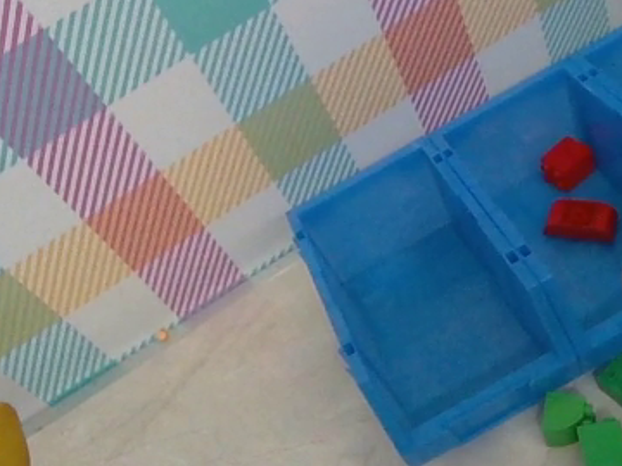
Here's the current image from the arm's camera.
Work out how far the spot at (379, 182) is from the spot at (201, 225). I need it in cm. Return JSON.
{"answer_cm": 20.9}
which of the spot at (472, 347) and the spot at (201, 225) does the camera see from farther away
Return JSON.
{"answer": "spot at (201, 225)"}
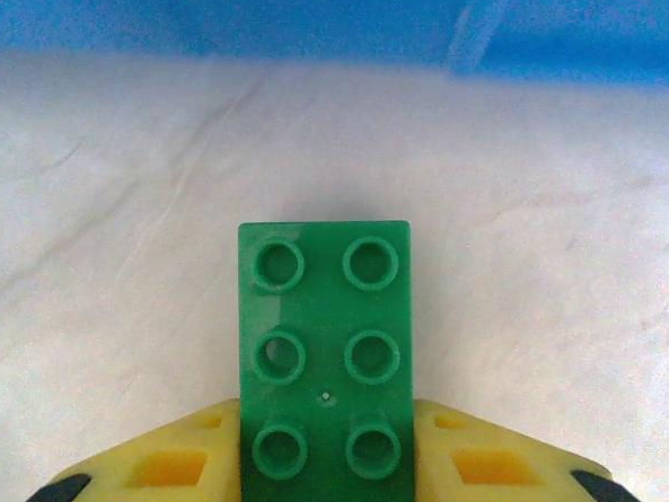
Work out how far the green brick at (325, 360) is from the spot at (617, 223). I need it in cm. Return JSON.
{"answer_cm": 7.2}
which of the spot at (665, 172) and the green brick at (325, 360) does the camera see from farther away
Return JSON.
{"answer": "spot at (665, 172)"}
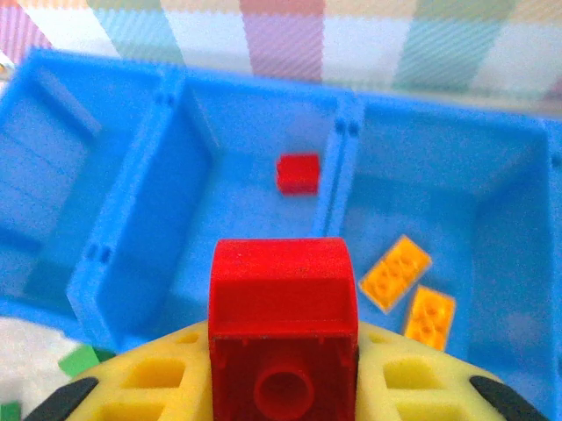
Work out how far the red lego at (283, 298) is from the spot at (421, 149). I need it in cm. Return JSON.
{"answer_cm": 27.2}
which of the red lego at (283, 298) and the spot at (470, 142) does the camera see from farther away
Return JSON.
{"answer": "spot at (470, 142)"}
